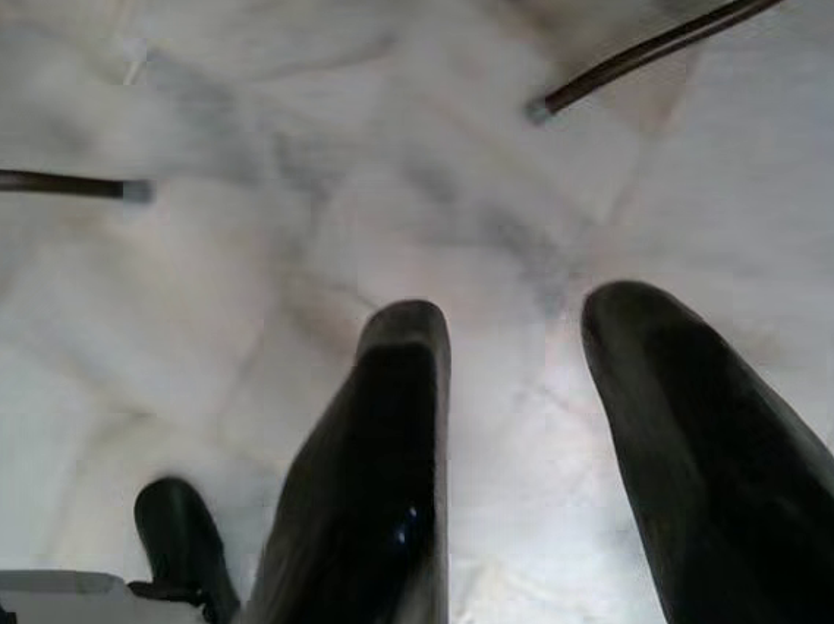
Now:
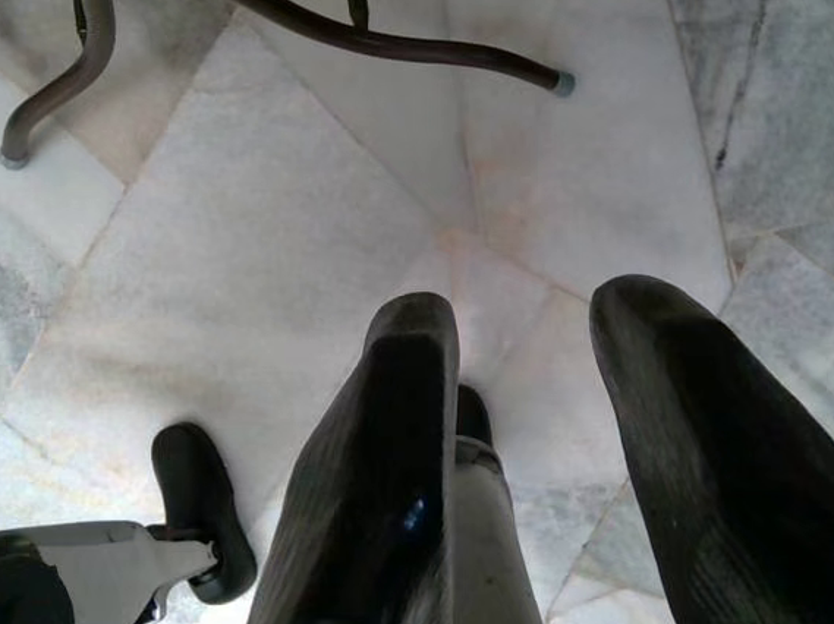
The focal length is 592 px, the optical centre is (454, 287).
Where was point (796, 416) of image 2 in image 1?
on the gripper
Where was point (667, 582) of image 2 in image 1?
on the gripper
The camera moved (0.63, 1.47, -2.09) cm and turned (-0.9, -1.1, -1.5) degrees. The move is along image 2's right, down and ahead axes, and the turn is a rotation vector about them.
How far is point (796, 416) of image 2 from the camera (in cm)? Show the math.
In image 1: it moves with the camera, so can't triangulate
Depth ≈ 6.4 cm
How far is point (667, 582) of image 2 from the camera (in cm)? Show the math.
In image 1: it moves with the camera, so can't triangulate
Depth ≈ 7.3 cm
